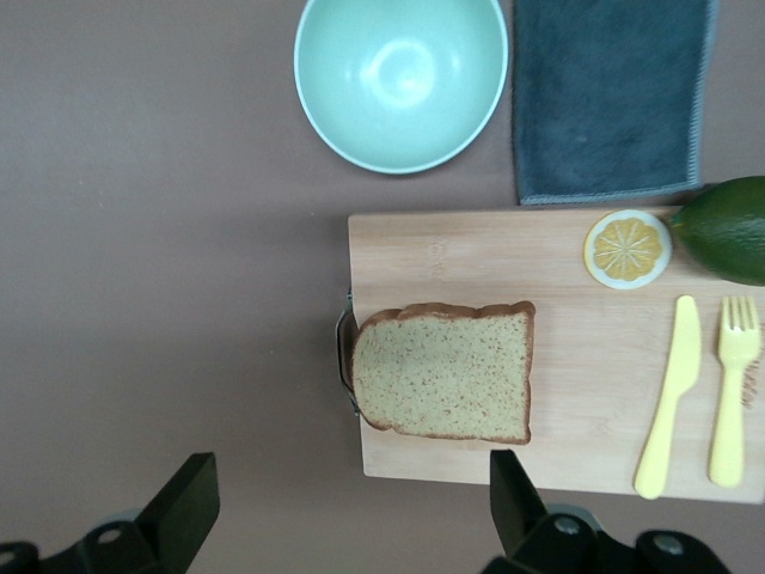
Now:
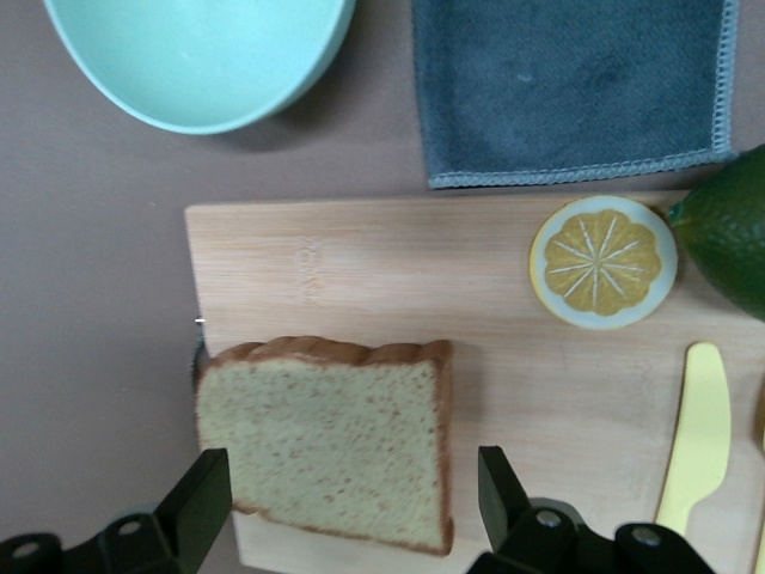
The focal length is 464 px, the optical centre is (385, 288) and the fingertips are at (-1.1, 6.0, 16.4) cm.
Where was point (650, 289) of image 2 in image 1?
[655, 264]
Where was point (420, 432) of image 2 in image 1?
[514, 360]
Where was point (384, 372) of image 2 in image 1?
[493, 321]
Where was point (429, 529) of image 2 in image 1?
[517, 426]
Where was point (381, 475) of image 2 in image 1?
[486, 391]
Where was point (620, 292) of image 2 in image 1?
[638, 266]
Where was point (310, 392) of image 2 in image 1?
[441, 338]
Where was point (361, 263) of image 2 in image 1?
[473, 253]
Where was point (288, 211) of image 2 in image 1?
[425, 219]
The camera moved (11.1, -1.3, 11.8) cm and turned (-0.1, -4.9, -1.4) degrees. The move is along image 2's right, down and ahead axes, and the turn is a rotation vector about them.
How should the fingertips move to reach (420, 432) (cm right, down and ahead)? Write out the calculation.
Same point in image 1: (514, 360)
Lens distortion: small
Without the rotation = (514, 360) rotated by (0.1, 4.9, 1.4) degrees = (556, 365)
Shift in x = 556 - 420 = 136 px
Pixels from centre = 556 - 385 = 171 px
Depth = (focal length · move right - pixels from centre · move ahead) / shift = (464 · 11.1 - 171 · 11.8) / 136 = (5150.4 - 2017.8) / 136 = 3132.6 / 136 = 23.0 cm
Right of the camera = (x - centre x) · depth / focal length = (420 - 385) · 23.0 / 464 = 1.7 cm
Down from the camera = (y - centre y) · depth / focal length = (432 - 288) · 23.0 / 464 = 7.1 cm
Offset = (right, down, depth) - fingertips = (1.7, 7.1, 23.0) - (-1.1, 6.0, 16.4) = (2.8, 1.1, 6.6) cm
If I closed now, would that point be between the fingertips? no
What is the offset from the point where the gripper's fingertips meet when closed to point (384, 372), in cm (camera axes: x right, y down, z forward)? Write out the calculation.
Same point in image 1: (493, 321)
Lens distortion: small
Without the rotation = (493, 321) rotated by (0.1, 4.9, 1.4) degrees = (535, 324)
Shift in x = 535 - 384 = 151 px
Pixels from centre = 535 - 385 = 150 px
Depth = (focal length · move right - pixels from centre · move ahead) / shift = (464 · 11.1 - 150 · 11.8) / 151 = (5150.4 - 1770) / 151 = 3380.4 / 151 = 22.4 cm
Right of the camera = (x - centre x) · depth / focal length = (384 - 385) · 22.4 / 464 = 0.0 cm
Down from the camera = (y - centre y) · depth / focal length = (372 - 288) · 22.4 / 464 = 4.1 cm
Offset = (right, down, depth) - fingertips = (0.0, 4.1, 22.4) - (-1.1, 6.0, 16.4) = (1.1, -1.9, 6.0) cm
If I closed now, would that point be between the fingertips? no
